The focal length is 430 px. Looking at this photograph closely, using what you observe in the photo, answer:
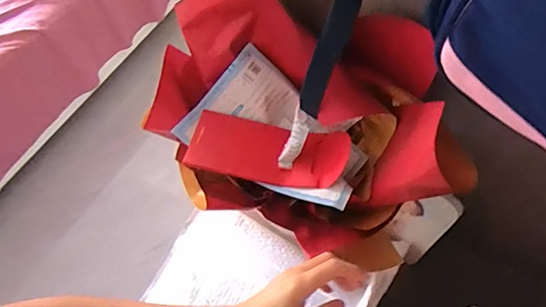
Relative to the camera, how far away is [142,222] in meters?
1.666

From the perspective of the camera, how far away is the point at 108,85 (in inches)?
76.31

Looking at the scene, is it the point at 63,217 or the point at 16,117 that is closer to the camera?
the point at 16,117

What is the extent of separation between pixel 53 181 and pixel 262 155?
136.7cm

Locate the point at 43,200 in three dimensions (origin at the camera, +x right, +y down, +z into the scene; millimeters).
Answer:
(-868, 177, 1644)

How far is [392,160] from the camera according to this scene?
0.526m

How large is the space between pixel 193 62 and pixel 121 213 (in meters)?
1.212

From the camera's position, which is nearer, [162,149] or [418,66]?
[418,66]

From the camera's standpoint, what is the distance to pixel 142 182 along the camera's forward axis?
1713 mm

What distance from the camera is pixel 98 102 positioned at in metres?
1.887

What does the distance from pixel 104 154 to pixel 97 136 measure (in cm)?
9.3

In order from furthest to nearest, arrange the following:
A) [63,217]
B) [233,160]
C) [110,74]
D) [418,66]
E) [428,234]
1. [110,74]
2. [63,217]
3. [428,234]
4. [233,160]
5. [418,66]

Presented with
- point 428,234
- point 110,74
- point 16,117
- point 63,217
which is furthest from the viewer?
point 110,74

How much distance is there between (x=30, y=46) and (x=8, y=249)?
71.8 centimetres

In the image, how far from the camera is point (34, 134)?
5.224ft

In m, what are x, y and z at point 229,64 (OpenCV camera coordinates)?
(-0.060, -0.124, 0.606)

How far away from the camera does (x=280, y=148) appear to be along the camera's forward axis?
0.595 metres

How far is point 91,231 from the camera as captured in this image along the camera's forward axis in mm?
1638

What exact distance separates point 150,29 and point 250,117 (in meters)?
1.458

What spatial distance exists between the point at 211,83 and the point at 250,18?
10.9cm

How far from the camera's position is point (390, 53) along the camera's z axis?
469 millimetres

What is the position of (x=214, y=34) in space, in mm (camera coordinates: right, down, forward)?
(-79, -159, 583)

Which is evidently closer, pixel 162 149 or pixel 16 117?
pixel 16 117
